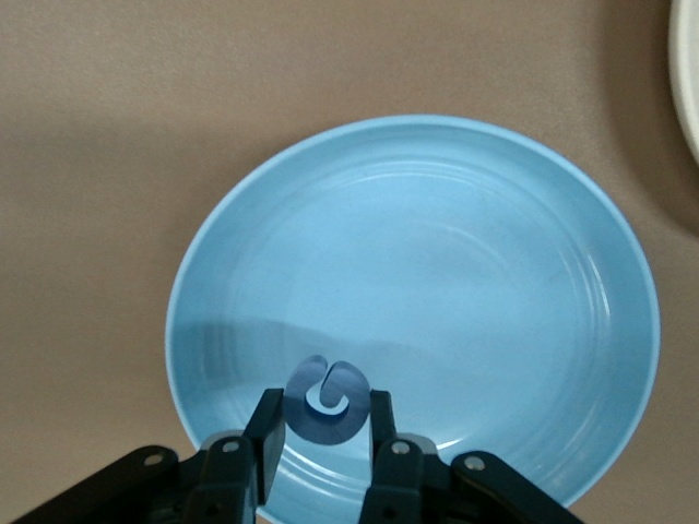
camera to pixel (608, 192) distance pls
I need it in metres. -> About 0.174 meters
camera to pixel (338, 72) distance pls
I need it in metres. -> About 0.164 meters
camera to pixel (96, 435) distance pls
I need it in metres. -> About 0.213 meters
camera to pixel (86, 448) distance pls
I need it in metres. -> About 0.215 meters
